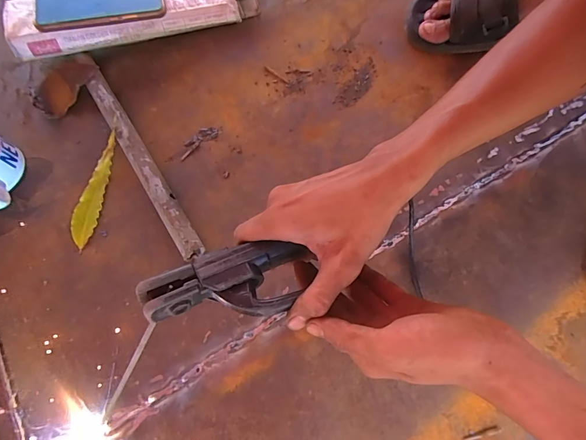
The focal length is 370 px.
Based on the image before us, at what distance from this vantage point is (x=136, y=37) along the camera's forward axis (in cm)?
52.4

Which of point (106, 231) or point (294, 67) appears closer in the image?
point (106, 231)

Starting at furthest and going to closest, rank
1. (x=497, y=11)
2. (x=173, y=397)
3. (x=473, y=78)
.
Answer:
1. (x=497, y=11)
2. (x=173, y=397)
3. (x=473, y=78)

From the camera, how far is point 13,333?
1.403 ft

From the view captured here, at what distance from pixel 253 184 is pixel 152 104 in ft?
0.632

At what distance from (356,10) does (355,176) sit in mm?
400

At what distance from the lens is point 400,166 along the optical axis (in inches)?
10.67

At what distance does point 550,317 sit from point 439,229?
14.7 cm

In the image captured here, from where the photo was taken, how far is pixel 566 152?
452mm

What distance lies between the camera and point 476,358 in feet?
0.691

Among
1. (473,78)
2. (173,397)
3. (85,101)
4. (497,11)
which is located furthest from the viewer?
(85,101)

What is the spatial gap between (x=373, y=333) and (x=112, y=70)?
1.736 feet

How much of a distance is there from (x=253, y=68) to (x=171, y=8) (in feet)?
0.462

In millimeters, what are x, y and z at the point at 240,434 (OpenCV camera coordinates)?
(-53, 218, 380)

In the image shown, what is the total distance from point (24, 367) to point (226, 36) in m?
0.497

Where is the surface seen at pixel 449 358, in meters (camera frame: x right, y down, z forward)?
(0.091, 0.080, 0.214)

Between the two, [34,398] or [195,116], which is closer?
[34,398]

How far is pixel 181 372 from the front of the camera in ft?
1.323

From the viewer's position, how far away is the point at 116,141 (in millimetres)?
483

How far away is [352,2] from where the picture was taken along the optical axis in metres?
0.559

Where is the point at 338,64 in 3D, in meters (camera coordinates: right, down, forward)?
(0.066, -0.225, 0.528)

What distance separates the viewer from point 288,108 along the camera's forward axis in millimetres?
511

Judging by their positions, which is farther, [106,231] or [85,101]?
[85,101]
